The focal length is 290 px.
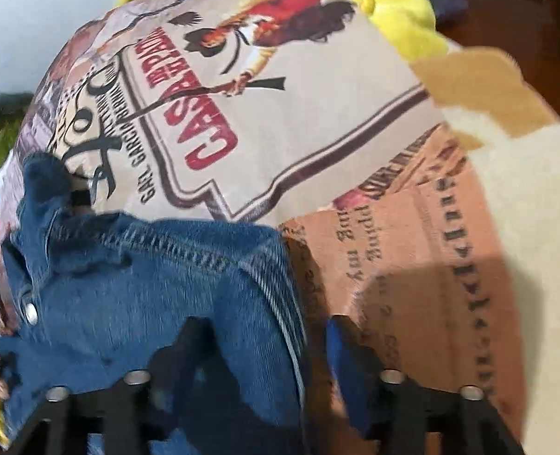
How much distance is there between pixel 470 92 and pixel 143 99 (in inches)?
9.66

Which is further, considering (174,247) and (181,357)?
(174,247)

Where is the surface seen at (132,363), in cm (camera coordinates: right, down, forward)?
(-8.5, 7.8, 13.6)

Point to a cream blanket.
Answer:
(538,222)

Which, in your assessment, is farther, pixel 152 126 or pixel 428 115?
pixel 152 126

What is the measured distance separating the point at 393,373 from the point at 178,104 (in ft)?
0.72

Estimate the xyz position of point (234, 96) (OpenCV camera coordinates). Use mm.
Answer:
(-32, -96, 191)

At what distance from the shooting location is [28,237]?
0.18m

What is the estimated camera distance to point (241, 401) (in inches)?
3.70

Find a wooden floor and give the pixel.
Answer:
(538,14)

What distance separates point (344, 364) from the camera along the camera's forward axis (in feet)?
0.29

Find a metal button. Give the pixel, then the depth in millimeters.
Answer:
(31, 312), 184 millimeters

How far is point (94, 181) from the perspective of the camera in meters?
0.20

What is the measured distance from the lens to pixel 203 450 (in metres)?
0.09

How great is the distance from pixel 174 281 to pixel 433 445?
0.15 meters

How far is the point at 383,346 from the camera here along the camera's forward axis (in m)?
0.11

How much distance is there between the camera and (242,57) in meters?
0.20

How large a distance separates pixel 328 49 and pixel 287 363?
0.20 meters

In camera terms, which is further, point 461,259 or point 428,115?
point 428,115

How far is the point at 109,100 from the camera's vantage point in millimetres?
218
